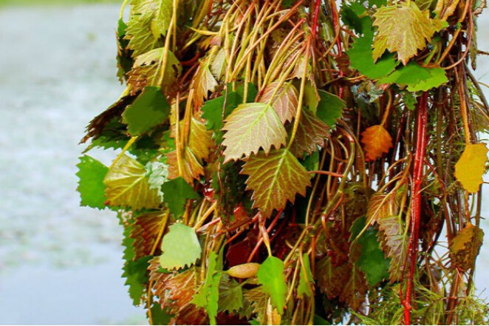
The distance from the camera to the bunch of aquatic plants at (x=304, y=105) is 0.542 m.
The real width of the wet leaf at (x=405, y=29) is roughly 0.037 m.
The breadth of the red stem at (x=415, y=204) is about 0.005 m.
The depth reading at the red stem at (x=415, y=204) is 0.552 m.
